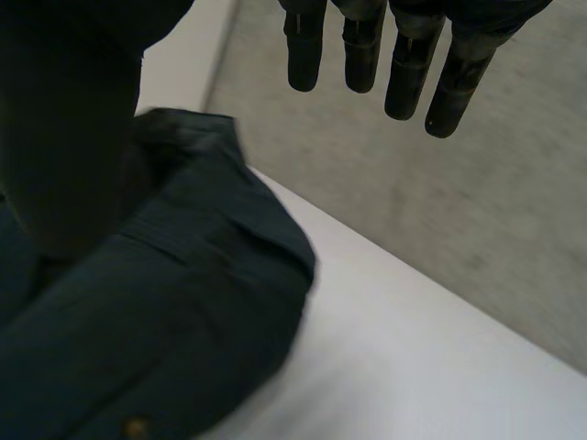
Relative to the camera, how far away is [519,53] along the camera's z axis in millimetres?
585

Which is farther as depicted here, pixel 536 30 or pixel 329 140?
pixel 329 140

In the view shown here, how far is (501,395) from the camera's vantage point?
0.430m

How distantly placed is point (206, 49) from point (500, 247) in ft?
2.679

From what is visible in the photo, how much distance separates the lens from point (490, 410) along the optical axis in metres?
0.395

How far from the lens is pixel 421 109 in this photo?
0.680 meters

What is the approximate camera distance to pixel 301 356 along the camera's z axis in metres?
0.382

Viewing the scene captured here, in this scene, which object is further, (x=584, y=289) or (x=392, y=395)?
(x=584, y=289)

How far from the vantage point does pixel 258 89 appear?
0.903m

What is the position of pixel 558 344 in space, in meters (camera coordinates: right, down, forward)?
(0.438, 0.208, 0.585)

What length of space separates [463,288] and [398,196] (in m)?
0.209

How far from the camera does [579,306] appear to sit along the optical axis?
0.566m

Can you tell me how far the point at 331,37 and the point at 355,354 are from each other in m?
0.656

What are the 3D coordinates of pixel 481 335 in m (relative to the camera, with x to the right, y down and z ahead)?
(0.296, 0.183, 0.556)

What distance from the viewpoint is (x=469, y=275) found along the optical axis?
0.655 m

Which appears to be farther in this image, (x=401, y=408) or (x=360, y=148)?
(x=360, y=148)

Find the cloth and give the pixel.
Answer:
(166,313)

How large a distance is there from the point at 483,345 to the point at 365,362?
0.241 metres
